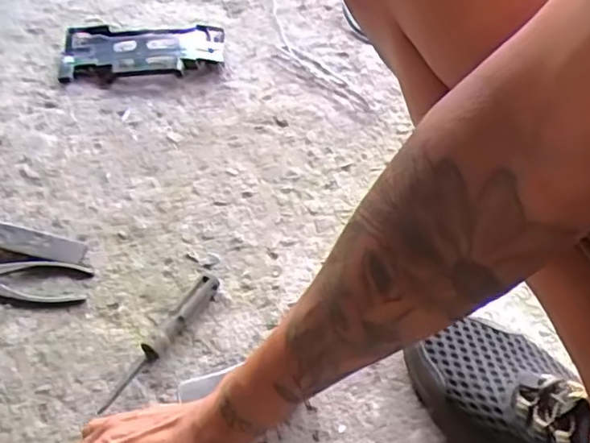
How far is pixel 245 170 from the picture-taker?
694mm

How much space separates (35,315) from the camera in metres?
0.569

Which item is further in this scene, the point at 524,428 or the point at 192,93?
the point at 192,93

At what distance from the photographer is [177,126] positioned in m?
0.736

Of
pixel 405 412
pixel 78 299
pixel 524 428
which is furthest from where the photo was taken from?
pixel 78 299

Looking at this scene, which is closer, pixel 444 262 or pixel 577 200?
pixel 577 200

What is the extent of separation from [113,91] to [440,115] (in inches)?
23.58

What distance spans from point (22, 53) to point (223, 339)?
1.700 ft

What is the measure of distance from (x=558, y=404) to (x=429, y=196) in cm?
24.7

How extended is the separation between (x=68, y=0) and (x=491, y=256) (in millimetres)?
827

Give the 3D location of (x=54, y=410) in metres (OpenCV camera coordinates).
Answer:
(-0.197, 0.155, 0.514)

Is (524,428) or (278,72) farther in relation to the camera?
(278,72)

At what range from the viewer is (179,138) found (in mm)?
722

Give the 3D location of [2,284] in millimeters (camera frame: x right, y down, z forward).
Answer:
(-276, 59, 589)

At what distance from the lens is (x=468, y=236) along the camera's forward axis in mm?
264

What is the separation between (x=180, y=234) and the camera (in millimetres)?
638

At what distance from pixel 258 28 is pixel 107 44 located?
0.676 ft

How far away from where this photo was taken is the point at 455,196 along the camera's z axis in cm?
26.0

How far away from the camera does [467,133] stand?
0.254 meters

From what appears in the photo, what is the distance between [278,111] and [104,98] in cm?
21.7

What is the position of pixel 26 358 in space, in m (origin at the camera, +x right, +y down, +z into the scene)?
(-0.233, 0.119, 0.544)

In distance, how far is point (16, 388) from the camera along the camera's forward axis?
52.6 centimetres

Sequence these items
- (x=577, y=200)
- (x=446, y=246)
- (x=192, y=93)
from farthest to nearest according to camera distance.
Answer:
(x=192, y=93) → (x=446, y=246) → (x=577, y=200)
